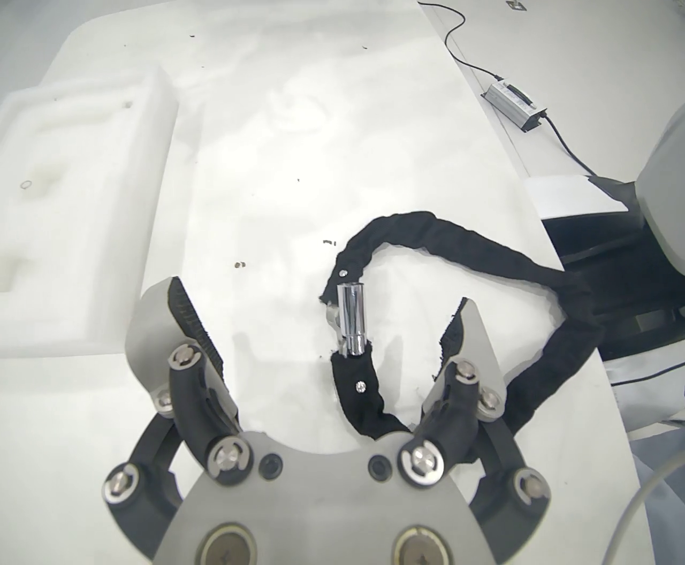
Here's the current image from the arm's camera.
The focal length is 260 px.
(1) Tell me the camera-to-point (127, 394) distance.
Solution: around 186 millimetres
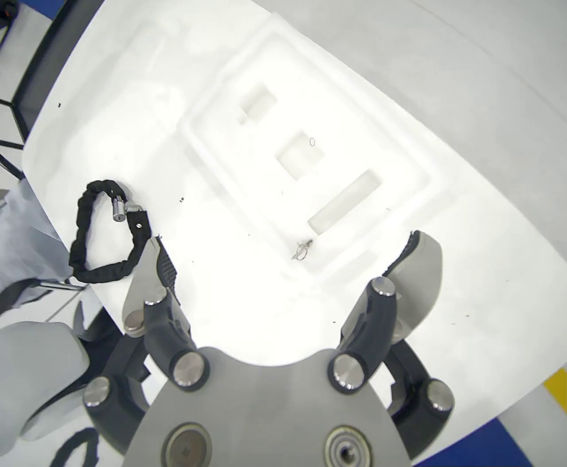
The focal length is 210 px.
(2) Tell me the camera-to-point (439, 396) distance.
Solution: around 63 millimetres
